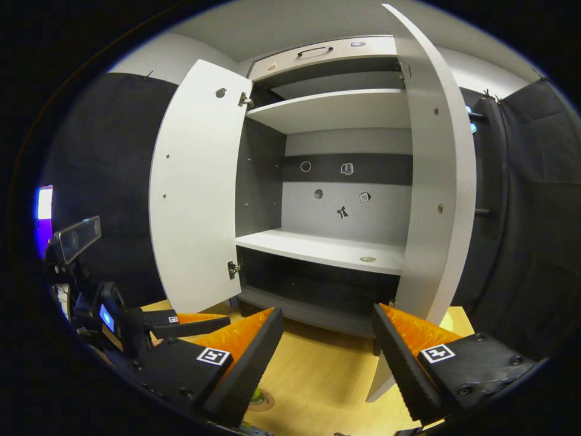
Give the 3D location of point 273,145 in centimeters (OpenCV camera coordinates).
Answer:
(-7.4, -31.2, 68.6)

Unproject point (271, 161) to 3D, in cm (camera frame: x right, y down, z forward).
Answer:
(-7.6, -23.4, 69.0)

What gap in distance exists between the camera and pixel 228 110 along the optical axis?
0.466 metres

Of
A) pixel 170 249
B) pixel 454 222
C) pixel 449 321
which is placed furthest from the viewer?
pixel 449 321

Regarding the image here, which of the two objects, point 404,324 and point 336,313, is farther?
point 336,313

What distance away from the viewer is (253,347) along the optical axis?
3.34 inches

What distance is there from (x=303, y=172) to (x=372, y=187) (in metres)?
0.268

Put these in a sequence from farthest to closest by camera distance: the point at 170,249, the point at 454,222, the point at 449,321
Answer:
the point at 449,321
the point at 170,249
the point at 454,222

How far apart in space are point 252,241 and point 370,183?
42.8 centimetres

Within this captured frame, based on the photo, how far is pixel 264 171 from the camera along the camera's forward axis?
666 mm

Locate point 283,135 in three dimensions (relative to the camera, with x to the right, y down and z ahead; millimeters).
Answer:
(-40, -383, 729)

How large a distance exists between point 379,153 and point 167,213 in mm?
648

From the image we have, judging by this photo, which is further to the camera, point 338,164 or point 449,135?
point 338,164

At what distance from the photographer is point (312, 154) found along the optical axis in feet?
2.263

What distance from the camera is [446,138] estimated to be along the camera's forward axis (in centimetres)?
9.5

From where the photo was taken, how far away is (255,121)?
1.913ft

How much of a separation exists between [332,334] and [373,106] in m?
0.797

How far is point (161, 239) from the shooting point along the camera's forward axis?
1.201 feet

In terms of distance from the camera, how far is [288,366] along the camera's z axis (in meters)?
0.379

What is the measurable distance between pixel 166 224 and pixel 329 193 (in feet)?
1.720

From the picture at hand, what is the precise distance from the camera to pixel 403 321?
94 mm

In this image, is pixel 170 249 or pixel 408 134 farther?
pixel 408 134

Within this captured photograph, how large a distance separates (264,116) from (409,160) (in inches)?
19.95
